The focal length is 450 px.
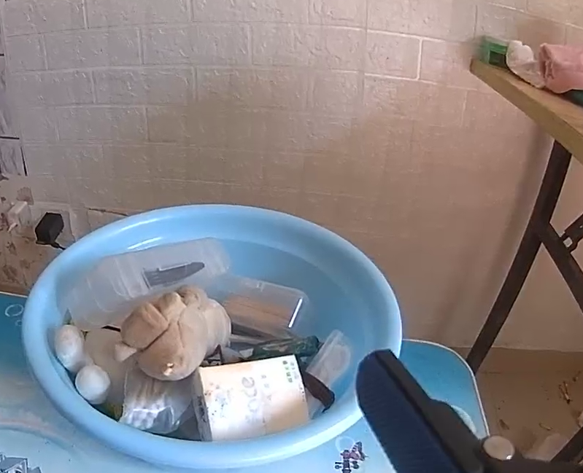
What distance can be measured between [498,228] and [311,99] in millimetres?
471

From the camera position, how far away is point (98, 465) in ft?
0.858

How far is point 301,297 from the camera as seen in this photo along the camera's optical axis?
0.337 meters

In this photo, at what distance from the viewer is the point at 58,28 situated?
0.681m

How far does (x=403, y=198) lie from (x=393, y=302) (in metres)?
0.572

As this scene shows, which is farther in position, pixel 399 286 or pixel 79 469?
pixel 399 286

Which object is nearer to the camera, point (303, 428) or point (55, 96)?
point (303, 428)

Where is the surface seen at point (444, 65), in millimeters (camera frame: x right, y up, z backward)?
(280, 285, -709)

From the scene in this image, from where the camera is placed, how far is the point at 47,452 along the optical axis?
25.9 centimetres

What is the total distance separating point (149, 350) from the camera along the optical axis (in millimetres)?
229

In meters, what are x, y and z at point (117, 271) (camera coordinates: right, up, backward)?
(-0.106, -0.022, -0.259)

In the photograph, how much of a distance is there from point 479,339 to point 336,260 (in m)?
0.692

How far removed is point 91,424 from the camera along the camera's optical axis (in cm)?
19.3

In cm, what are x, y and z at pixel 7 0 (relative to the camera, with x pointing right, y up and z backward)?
(-51.4, 46.2, -64.1)

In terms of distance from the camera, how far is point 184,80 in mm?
741

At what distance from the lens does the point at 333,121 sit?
2.536 ft

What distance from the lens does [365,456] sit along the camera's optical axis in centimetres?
30.2

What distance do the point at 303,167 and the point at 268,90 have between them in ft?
0.509

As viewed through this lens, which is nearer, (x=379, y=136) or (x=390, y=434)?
(x=390, y=434)

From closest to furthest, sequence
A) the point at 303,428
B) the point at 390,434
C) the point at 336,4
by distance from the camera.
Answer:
the point at 390,434
the point at 303,428
the point at 336,4

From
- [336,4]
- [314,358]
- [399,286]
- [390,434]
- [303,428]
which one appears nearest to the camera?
[390,434]

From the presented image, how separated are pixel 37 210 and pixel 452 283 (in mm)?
949

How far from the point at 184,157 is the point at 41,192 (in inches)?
13.95
